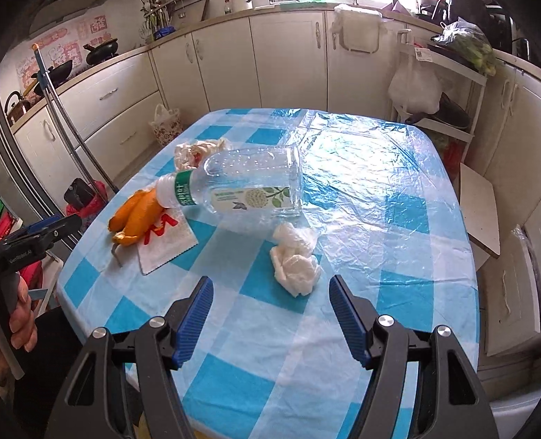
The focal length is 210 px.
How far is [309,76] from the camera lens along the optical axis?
86.5 cm

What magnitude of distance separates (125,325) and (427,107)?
952mm

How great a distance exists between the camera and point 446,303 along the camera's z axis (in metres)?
0.126

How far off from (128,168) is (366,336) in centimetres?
146.8

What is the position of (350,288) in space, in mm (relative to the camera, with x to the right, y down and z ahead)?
(65, 55, 157)

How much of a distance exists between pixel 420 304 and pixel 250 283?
147 millimetres

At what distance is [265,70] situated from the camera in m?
0.911

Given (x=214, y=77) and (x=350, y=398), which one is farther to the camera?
(x=214, y=77)

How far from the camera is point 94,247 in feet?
0.691

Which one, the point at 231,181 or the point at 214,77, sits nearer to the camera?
the point at 231,181

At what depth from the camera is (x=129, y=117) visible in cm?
100.1

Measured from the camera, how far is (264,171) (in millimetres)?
185

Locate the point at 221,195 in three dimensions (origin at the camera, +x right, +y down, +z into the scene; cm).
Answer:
(-4.6, -2.3, 19.6)

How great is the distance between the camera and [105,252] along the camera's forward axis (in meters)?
0.204

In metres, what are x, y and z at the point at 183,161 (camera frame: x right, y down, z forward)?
(-0.120, -0.081, 0.268)

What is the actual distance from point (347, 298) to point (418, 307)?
3.99 inches

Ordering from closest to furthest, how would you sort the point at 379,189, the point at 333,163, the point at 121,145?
the point at 379,189 → the point at 333,163 → the point at 121,145

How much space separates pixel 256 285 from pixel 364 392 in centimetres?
12.2

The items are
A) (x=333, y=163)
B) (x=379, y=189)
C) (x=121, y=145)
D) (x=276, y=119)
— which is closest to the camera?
(x=379, y=189)

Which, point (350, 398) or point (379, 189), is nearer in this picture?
point (350, 398)

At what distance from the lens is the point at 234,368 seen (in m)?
0.123

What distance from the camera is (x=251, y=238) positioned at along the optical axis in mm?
203

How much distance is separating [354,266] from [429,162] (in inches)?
9.14
